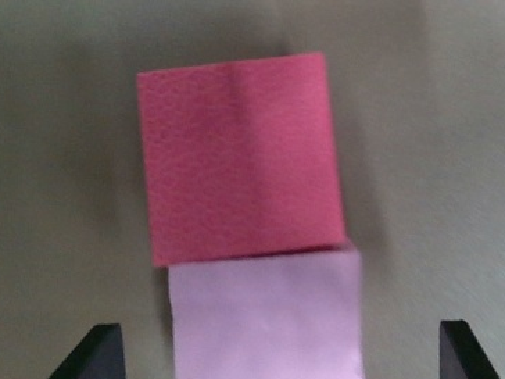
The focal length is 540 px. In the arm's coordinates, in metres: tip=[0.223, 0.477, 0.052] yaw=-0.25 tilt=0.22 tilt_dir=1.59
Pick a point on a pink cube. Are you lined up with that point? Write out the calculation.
Pink cube: at (268, 354)
Going straight down, the gripper lands at: (283, 331)
Gap right in the picture ~ -0.005 m
Gap up in the picture ~ -0.006 m
Picture right, in the arm's axes = (cos(yaw), sin(yaw)) = (cos(-0.25), sin(-0.25)) = (0.969, -0.247)
Picture up, in the arm's axes = (-sin(yaw), cos(yaw)) = (0.247, 0.969)
Move = gap right * picture right + gap up * picture up = -0.005 * (0.969, -0.247) + (-0.006) * (0.247, 0.969) = (-0.006, -0.005) m
Goal = tip + move = (0.223, 0.477) + (-0.006, -0.005) = (0.217, 0.472) m
Distance to move = sqrt((-0.006)**2 + (-0.005)**2) = 0.008 m
Lined up (within 0.02 m)? 0.008 < 0.02, so yes
